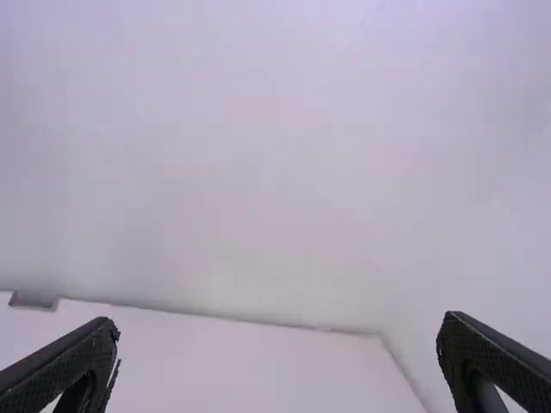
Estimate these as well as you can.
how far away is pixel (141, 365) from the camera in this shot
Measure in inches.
Estimated at 21.0 in.
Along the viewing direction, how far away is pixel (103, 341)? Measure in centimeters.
Around 8.9 cm.
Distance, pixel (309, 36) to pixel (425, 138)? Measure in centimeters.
About 31.1 cm.
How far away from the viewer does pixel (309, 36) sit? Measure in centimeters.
Looks like 49.6 cm.
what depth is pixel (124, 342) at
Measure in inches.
21.8 in or so.
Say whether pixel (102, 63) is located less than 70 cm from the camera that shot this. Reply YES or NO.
YES
